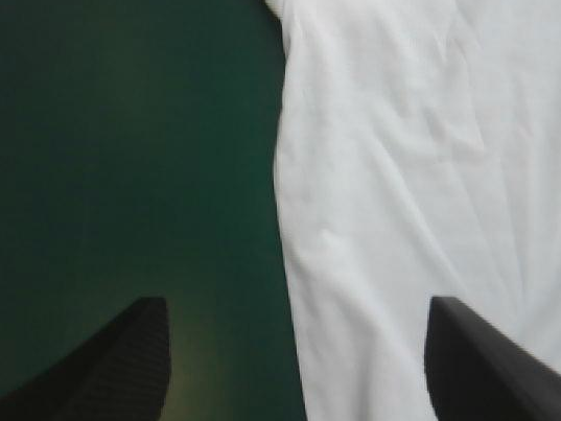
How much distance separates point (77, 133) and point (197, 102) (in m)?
0.079

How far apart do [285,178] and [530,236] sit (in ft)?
0.438

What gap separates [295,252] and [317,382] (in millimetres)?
69

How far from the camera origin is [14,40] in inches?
13.70

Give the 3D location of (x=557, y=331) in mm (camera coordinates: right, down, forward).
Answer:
(135, 59, 253)

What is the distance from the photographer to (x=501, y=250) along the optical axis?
0.880ft

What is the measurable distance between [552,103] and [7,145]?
12.85 inches

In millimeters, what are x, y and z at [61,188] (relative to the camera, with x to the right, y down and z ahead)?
(-134, -14, 323)

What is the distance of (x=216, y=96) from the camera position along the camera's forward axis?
0.314 meters

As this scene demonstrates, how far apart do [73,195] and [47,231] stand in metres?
0.026

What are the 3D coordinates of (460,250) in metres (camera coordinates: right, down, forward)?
(0.094, 0.021, 0.268)

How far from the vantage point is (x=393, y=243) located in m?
0.274

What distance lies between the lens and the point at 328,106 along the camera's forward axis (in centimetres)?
29.8

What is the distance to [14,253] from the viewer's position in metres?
0.321

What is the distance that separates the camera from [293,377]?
27.5cm

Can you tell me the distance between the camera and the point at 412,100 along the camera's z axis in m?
0.293

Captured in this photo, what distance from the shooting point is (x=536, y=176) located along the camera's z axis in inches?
10.73

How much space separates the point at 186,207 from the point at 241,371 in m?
0.097
